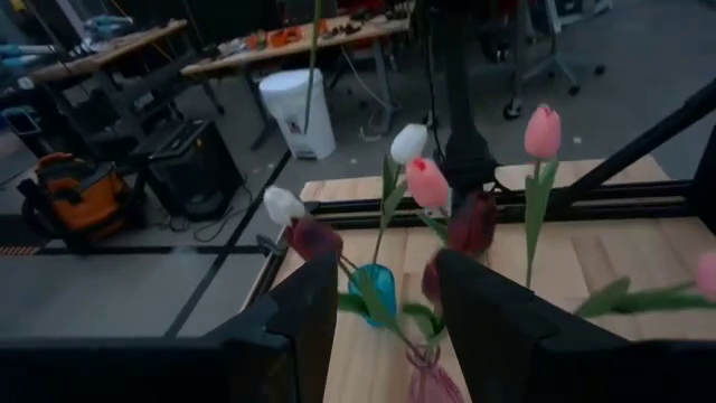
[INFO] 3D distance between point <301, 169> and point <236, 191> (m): 0.501
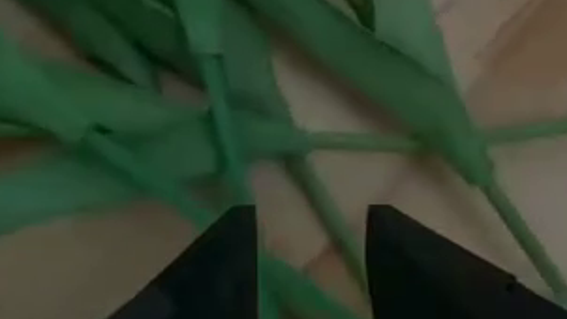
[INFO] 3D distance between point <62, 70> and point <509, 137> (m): 0.123
